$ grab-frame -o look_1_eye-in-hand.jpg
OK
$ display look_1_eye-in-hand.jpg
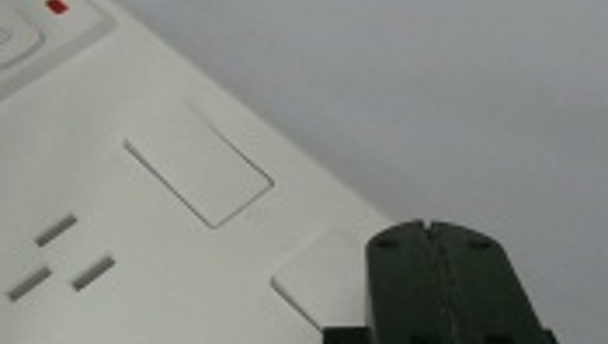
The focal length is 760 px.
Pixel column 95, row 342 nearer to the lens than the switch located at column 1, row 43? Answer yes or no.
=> yes
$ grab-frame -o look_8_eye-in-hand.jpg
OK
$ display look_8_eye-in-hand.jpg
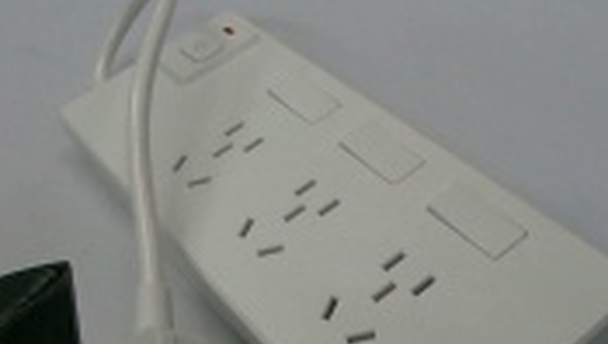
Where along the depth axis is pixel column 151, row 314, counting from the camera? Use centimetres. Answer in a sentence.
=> I'd say 21 cm.
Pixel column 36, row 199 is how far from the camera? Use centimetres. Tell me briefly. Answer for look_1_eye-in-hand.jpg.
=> Roughly 14 cm.
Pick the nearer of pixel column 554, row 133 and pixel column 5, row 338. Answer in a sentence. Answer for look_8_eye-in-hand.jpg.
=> That would be pixel column 5, row 338.
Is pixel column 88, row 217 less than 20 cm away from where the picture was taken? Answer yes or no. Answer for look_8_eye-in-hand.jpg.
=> no
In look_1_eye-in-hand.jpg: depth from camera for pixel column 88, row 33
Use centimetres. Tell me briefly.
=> Approximately 17 cm.
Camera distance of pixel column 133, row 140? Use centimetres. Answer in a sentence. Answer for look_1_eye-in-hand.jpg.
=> I'd say 15 cm.
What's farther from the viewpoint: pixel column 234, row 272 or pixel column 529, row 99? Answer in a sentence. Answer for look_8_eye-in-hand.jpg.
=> The farther one is pixel column 529, row 99.
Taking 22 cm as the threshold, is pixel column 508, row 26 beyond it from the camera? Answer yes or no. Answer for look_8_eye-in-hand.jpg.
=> yes
